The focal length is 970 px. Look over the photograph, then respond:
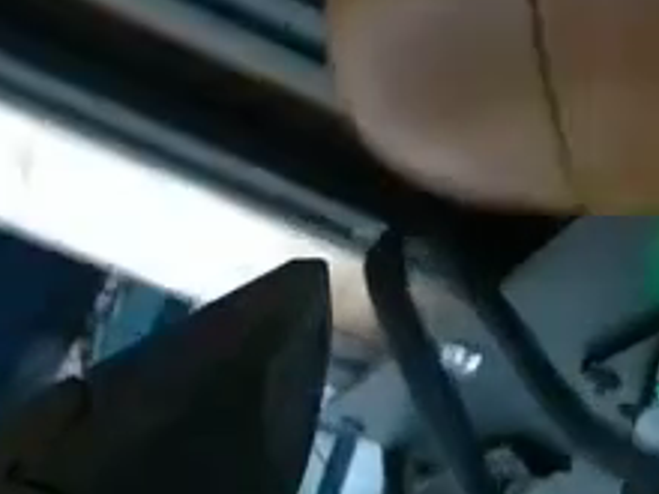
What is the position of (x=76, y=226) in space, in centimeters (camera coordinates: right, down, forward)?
(-6.0, -0.6, 25.7)

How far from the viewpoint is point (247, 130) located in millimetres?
186

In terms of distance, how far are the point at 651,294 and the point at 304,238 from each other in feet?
0.233

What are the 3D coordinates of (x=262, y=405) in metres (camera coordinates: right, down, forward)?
(-0.005, 0.014, 0.090)

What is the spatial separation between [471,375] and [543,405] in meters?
0.047

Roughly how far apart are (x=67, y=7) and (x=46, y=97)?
20 millimetres

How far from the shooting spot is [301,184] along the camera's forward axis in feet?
0.611

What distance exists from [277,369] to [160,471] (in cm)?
2.1

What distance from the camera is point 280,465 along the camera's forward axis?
0.095 meters

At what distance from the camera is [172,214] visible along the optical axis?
225mm

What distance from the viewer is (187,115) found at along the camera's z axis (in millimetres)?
186

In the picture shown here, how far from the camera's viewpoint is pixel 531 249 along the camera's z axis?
0.591ft

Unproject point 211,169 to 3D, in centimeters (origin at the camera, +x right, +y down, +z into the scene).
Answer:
(-2.1, -1.5, 19.1)

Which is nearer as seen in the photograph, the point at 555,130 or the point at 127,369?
the point at 127,369

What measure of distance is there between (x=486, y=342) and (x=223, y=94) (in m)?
0.073

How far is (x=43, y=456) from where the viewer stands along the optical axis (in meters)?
0.068

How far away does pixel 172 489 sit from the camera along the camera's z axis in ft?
0.245

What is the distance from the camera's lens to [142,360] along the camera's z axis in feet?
0.270

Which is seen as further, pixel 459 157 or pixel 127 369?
pixel 459 157

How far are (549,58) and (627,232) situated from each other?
0.221 ft
